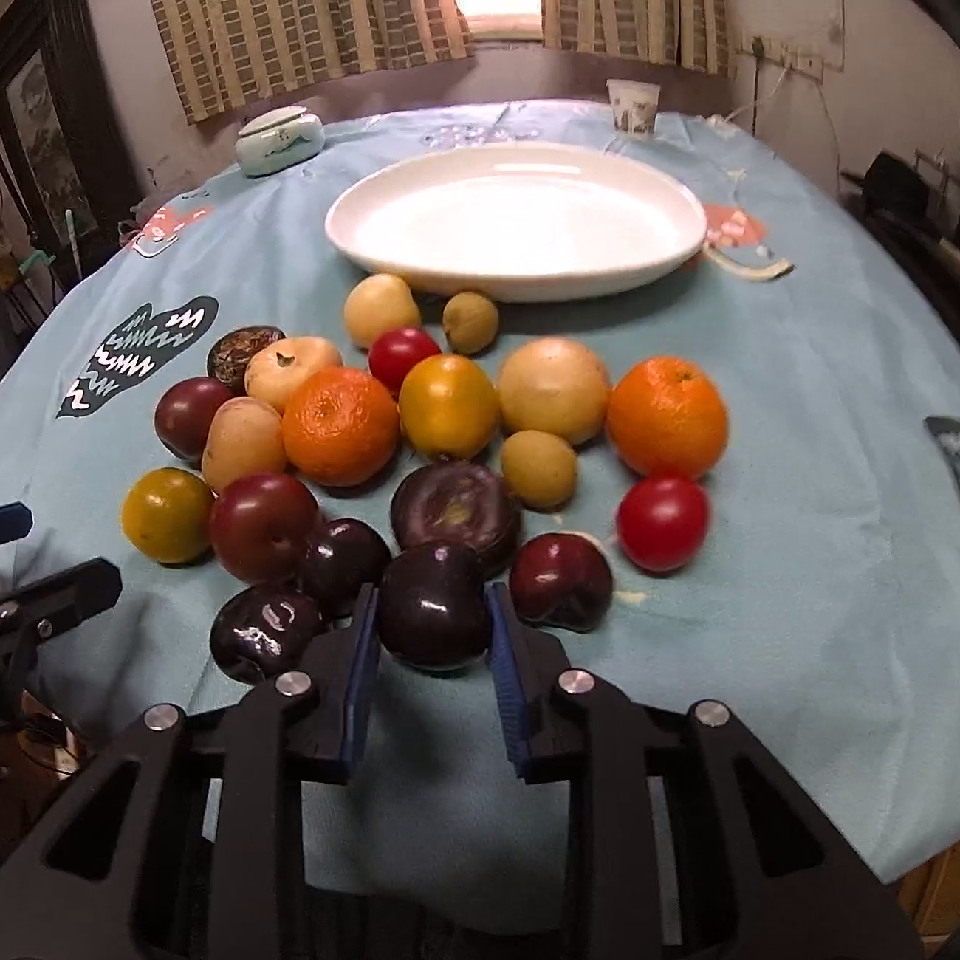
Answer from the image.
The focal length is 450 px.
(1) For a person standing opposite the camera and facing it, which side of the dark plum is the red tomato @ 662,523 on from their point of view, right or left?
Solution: Left.
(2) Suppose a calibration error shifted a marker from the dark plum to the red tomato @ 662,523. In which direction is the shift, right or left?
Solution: Right.
